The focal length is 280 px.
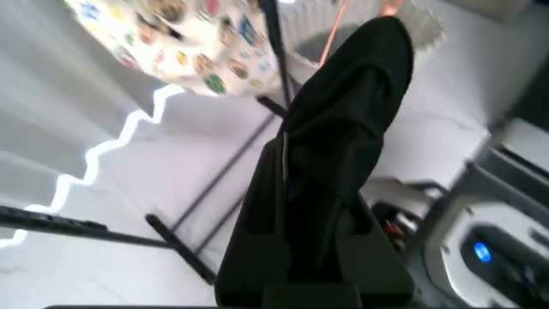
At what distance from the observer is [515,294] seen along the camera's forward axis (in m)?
0.34

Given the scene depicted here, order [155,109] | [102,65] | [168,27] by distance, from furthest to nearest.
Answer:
[155,109], [102,65], [168,27]

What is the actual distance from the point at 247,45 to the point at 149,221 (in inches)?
35.07

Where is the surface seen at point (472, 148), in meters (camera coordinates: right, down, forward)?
(0.811, -0.032, 1.124)

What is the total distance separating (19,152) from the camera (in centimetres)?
108.8

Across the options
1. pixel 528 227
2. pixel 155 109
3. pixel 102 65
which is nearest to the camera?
pixel 528 227

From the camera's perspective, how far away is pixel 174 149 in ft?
4.20

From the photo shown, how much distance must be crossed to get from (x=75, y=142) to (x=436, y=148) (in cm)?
158.4

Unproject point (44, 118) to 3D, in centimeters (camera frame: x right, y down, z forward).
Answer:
(-91.2, -15.1, 109.3)

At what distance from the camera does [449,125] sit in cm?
117.6

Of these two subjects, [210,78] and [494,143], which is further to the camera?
[210,78]

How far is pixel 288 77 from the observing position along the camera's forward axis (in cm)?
98.8

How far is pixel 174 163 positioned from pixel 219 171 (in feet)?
0.71

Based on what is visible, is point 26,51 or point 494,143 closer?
point 494,143

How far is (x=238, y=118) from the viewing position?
1305 millimetres

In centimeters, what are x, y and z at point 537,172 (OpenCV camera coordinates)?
(35.7, 2.2, 37.3)

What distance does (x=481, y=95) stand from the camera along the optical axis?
3.973ft

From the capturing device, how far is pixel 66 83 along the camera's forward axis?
3.516ft

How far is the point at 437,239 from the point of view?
0.36 m

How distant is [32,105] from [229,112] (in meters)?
0.76

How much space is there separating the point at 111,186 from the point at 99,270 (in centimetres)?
35.4

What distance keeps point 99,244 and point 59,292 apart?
22.2 centimetres

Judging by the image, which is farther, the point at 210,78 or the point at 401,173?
the point at 401,173
